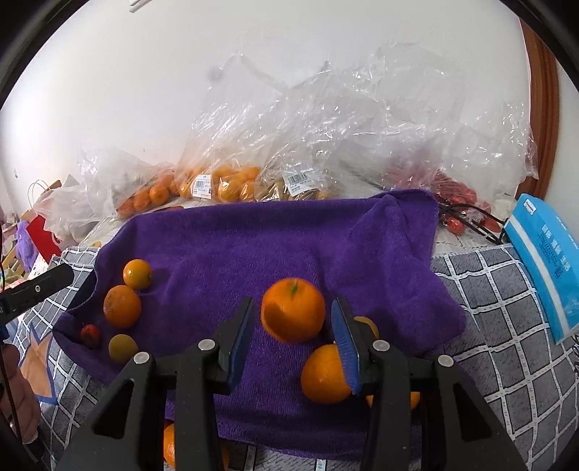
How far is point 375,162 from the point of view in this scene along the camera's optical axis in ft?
0.738

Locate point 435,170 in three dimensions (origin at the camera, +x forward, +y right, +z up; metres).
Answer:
(0.225, 0.177, 0.096)

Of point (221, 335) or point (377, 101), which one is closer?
point (221, 335)

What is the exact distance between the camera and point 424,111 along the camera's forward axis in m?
0.149

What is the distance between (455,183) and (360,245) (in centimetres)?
18.7

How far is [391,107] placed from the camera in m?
0.165

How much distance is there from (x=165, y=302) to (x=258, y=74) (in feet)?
0.944

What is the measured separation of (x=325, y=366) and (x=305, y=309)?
37 mm

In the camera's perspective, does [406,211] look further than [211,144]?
No

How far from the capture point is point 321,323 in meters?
0.135

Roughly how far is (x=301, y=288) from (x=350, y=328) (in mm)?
55

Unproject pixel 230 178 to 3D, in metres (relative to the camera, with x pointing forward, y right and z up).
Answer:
(0.304, -0.092, 0.100)

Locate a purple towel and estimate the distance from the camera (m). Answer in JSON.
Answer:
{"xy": [275, 239], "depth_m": 0.230}

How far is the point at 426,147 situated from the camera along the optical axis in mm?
185

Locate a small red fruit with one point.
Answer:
(89, 334)

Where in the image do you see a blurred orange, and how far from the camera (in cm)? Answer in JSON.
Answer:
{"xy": [293, 315], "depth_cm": 12.8}

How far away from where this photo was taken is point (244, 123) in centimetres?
29.0

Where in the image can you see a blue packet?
(546, 261)

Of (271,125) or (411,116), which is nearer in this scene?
(411,116)

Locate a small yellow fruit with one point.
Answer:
(367,322)

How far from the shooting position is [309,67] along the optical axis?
0.872ft

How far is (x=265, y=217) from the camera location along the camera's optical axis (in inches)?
9.24
